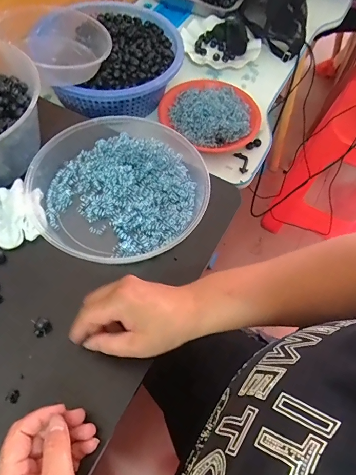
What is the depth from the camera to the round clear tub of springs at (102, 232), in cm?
47.6
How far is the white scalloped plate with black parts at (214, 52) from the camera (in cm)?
82.2
